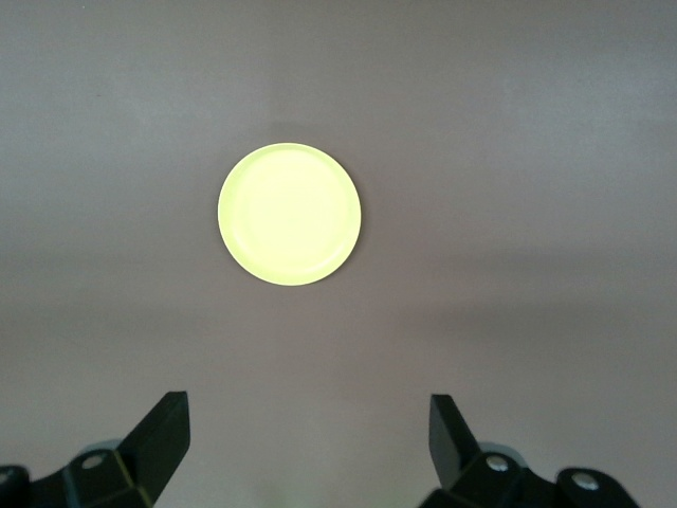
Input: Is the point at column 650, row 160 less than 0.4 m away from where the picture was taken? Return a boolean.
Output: False
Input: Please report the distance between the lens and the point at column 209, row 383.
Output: Approx. 596 mm.
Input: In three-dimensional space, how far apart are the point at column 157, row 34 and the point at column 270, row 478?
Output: Approx. 641 mm.
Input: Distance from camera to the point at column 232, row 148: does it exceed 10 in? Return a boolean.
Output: True
